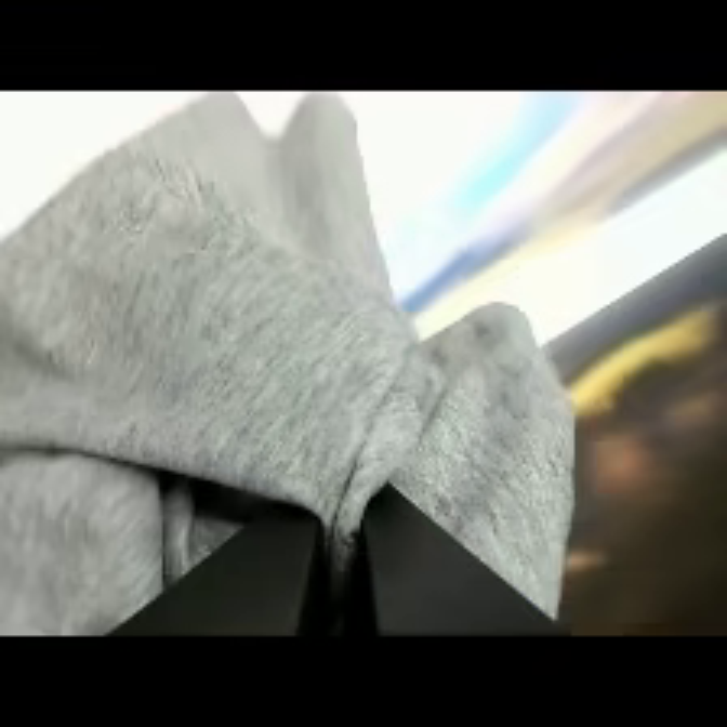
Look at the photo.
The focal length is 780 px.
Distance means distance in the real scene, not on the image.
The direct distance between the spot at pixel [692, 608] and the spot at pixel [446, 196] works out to 19.8 cm.
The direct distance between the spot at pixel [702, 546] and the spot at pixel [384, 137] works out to 21.3 cm.
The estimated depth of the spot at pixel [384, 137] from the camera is 30.2 cm.
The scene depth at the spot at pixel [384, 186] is 30.0 cm.
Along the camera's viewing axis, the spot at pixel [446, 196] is 29.8 cm out.
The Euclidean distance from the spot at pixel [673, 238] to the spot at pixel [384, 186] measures 11.0 cm.
